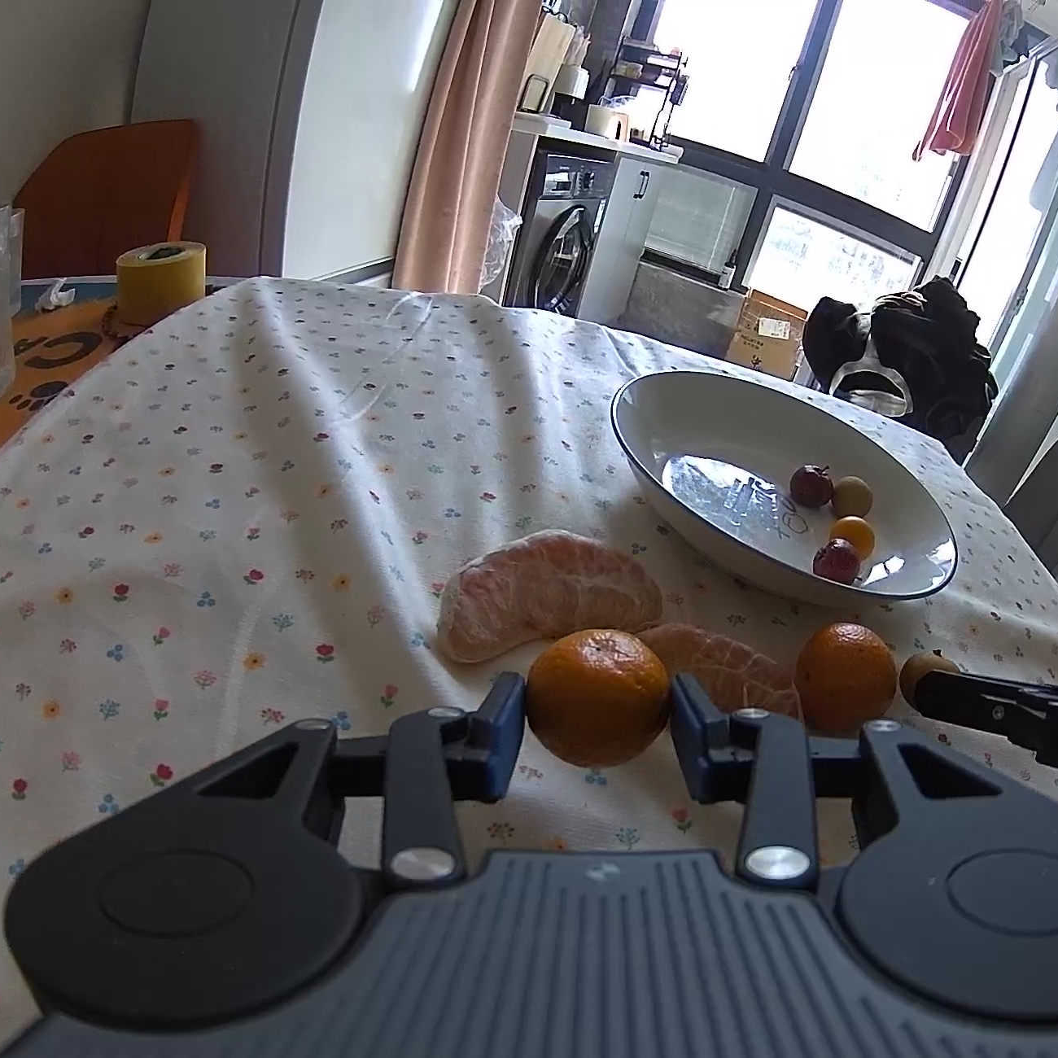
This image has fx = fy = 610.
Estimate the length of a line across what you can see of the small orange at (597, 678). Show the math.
Physical size ≈ 3.2 cm
Edge pixels: (597, 629), (597, 767)
Size in pixels = 767 − 629 = 138 px
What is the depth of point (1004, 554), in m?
0.398
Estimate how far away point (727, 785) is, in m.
0.095
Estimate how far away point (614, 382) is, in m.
0.433
